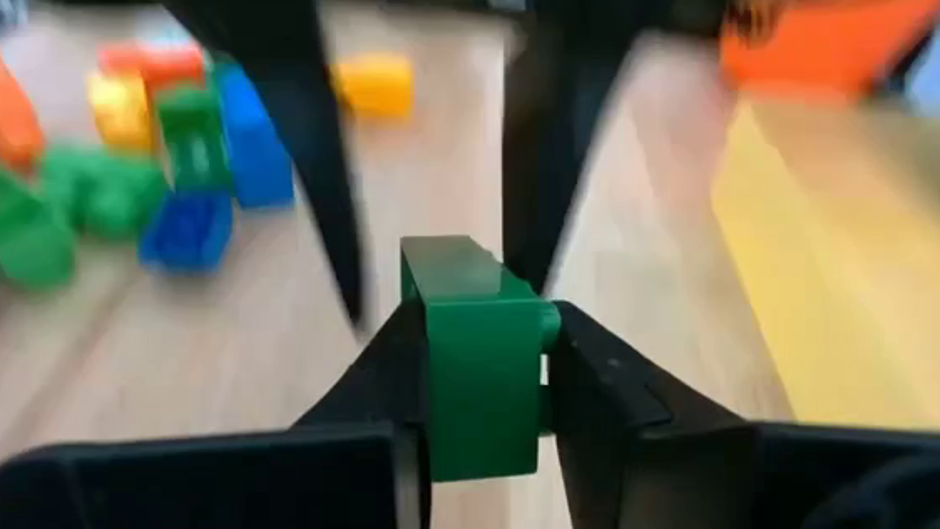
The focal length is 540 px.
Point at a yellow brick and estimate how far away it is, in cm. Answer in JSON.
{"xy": [116, 91], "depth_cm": 32.4}
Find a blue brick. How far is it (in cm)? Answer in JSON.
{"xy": [189, 230], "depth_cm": 25.9}
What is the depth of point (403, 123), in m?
0.376
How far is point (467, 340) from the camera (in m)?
0.097
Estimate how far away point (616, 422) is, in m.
0.066
